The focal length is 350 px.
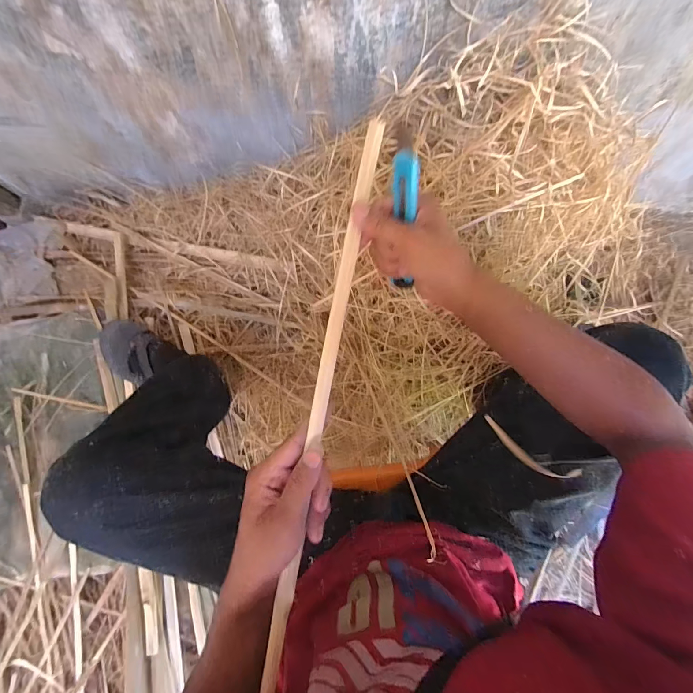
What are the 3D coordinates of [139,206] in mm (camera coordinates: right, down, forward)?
(-518, -352, 883)

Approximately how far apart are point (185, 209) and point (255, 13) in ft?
1.636

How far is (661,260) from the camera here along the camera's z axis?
78.4cm

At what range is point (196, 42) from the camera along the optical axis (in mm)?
514

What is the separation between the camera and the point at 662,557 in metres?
0.238

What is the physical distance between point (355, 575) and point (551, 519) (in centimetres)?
24.2

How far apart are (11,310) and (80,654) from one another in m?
0.848

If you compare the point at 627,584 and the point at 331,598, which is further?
the point at 331,598

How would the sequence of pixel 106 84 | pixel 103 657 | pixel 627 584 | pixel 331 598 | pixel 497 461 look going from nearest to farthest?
pixel 627 584 → pixel 331 598 → pixel 497 461 → pixel 106 84 → pixel 103 657

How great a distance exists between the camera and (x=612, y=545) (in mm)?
298

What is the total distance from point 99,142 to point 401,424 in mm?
859

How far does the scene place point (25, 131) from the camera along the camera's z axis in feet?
2.373

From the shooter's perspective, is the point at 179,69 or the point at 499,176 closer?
the point at 499,176

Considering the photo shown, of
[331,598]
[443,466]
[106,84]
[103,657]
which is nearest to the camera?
[331,598]

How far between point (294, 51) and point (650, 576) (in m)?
0.714

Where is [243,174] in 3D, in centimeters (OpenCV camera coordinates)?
(-22.4, -37.4, 76.5)

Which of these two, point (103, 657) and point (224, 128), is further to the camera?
point (103, 657)

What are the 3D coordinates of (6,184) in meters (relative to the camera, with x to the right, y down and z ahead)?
(-0.870, -0.413, 0.900)

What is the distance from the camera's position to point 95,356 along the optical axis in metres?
0.798

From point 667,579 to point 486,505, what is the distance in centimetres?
24.1

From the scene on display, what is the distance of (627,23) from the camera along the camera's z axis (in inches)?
17.68

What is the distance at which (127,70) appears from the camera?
56.6 centimetres

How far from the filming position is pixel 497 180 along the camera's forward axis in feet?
1.571
